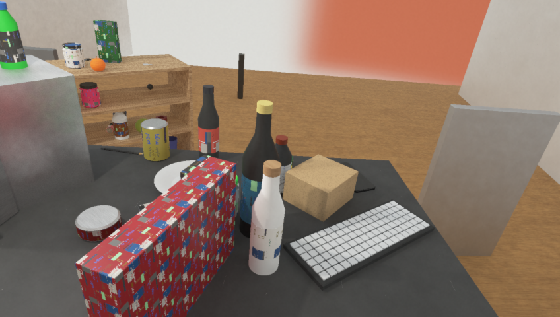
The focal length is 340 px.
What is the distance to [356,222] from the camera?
0.81m

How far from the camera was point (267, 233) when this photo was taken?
0.61 meters

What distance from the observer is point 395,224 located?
0.82 meters

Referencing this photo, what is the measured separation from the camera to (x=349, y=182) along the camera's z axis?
86.2 cm

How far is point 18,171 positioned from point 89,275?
50.4 centimetres

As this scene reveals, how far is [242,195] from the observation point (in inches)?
28.17

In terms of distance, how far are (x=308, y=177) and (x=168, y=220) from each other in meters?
0.43

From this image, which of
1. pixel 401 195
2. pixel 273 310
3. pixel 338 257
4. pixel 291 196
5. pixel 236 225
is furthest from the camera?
pixel 401 195

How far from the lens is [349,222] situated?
31.59 inches

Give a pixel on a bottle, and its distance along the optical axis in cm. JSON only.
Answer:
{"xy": [209, 125], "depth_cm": 95.1}

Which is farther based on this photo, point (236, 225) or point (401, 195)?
point (401, 195)

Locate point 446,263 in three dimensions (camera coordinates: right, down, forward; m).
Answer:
(0.360, 0.227, 0.735)

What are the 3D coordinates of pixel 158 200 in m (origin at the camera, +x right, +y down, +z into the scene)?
(-0.178, 0.062, 0.500)

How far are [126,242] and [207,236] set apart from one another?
16.9 centimetres

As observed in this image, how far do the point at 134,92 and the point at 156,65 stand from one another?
0.23m

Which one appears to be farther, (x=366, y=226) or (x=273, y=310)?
(x=366, y=226)

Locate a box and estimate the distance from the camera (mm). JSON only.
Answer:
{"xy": [319, 186], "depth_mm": 805}

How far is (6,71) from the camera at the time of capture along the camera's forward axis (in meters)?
0.74

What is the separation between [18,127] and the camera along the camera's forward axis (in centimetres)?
70.6
